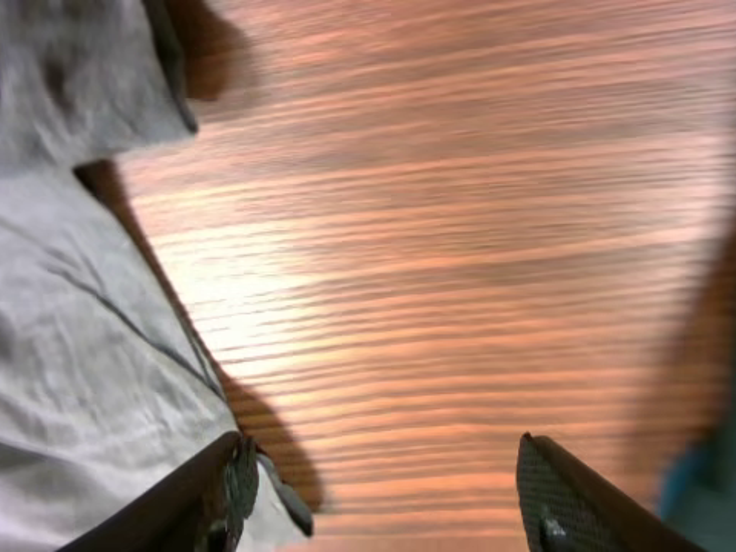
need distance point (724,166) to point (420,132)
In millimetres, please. 73 mm.
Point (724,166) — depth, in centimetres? 12 cm.
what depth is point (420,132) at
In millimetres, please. 122 mm.
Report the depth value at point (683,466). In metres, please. 0.17 m.
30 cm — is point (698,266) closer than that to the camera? Yes.
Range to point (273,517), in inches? 9 in.
